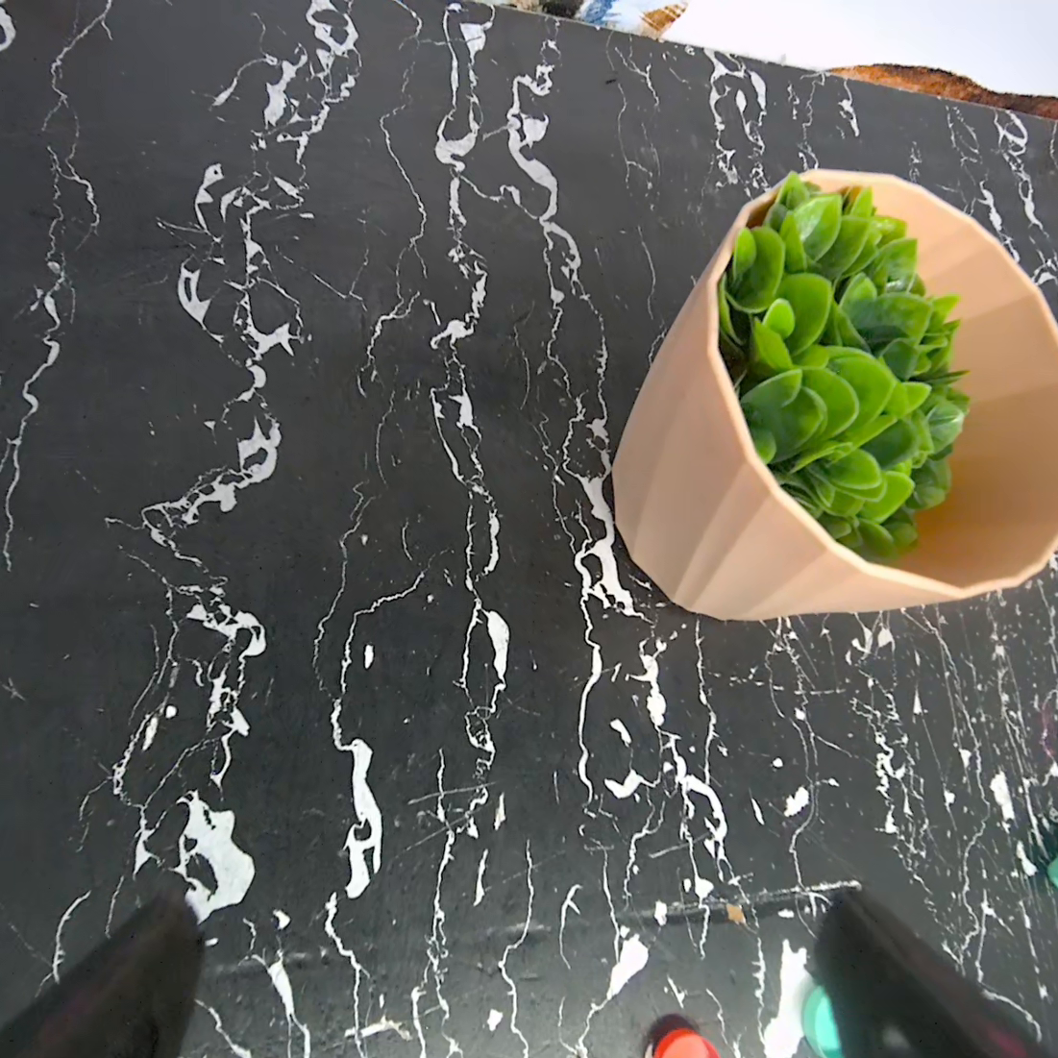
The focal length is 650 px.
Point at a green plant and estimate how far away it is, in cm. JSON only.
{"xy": [834, 342], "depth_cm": 18.5}
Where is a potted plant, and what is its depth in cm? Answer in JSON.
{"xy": [782, 506], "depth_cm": 17.2}
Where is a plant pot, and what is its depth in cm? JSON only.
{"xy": [725, 542], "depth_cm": 20.8}
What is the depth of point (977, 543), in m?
0.211
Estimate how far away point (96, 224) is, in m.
0.274
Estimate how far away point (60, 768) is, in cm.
22.3
